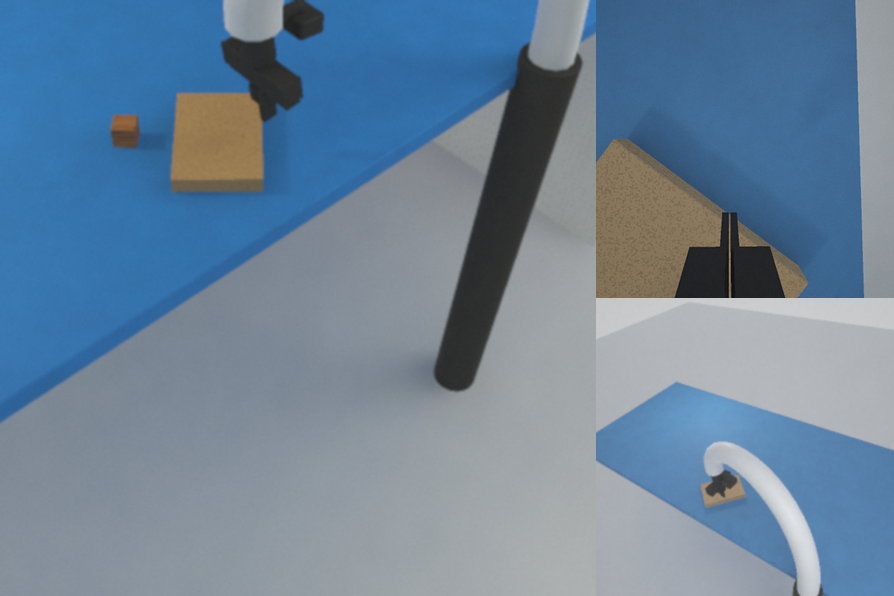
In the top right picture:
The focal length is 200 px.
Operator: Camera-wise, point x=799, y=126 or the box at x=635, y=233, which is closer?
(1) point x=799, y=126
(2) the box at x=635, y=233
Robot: 2
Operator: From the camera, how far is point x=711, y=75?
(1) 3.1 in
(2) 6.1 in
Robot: 2
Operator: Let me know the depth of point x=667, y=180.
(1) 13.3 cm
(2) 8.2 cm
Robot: 1
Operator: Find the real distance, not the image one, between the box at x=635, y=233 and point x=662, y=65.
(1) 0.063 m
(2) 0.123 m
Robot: 2
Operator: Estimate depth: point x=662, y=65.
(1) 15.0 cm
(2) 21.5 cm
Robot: 1
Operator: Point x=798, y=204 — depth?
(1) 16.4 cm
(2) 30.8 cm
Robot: 1
